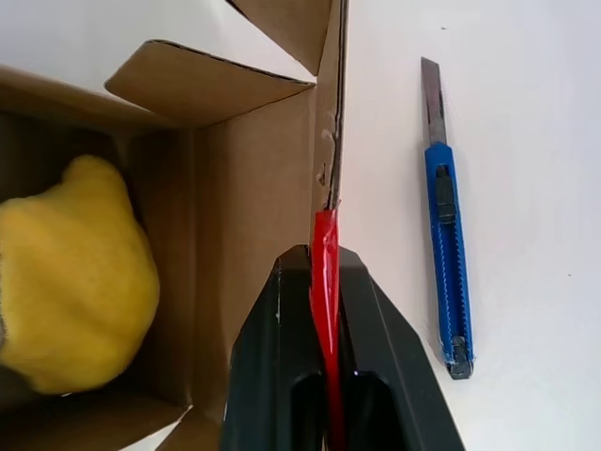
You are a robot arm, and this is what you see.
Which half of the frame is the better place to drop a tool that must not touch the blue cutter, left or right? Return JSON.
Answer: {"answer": "left"}
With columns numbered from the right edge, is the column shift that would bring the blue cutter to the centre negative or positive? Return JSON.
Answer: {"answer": "positive"}
